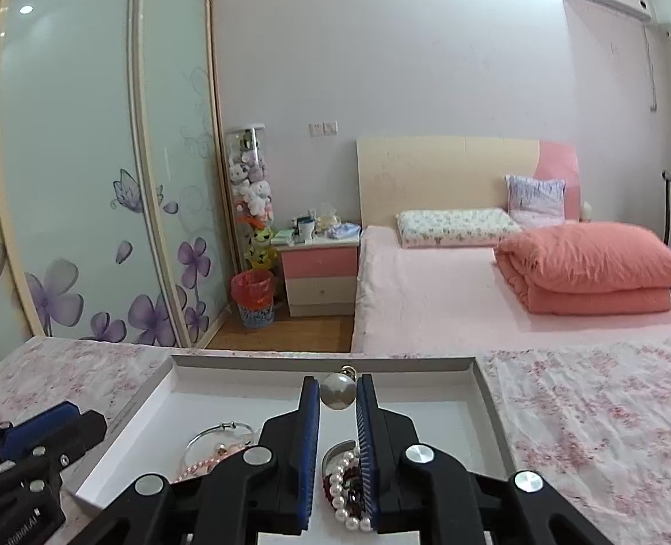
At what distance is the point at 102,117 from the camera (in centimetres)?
111.9

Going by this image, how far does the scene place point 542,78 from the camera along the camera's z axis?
1.833m

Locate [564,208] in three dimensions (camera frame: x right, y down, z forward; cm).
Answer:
(147.9, -43.9, 194.3)

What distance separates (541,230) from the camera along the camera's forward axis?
1215 mm

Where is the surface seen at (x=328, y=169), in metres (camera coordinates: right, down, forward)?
(-0.044, -0.658, 2.212)

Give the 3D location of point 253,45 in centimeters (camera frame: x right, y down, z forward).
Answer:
(-54.1, -152.1, 197.9)

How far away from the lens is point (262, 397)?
13.32 inches

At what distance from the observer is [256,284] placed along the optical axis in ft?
6.657

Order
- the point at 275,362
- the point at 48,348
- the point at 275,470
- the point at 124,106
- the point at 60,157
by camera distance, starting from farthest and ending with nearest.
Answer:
the point at 124,106 → the point at 60,157 → the point at 48,348 → the point at 275,362 → the point at 275,470

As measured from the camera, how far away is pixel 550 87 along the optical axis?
184.5 cm

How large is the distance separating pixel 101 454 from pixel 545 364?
0.458m

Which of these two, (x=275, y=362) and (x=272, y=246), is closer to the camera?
(x=275, y=362)

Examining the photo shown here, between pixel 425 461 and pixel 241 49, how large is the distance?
2.554m

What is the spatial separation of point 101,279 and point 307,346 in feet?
3.579

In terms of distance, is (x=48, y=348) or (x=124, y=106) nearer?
(x=48, y=348)

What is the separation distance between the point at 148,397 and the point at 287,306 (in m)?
1.947

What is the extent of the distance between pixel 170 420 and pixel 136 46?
5.515 ft

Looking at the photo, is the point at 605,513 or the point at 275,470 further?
the point at 605,513

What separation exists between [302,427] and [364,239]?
1.932 metres

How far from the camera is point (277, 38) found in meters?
1.952

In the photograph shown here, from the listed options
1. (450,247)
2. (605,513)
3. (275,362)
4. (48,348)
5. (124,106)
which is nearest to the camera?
(605,513)

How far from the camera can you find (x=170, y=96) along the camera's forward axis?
1576 millimetres

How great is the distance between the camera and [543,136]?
1962mm
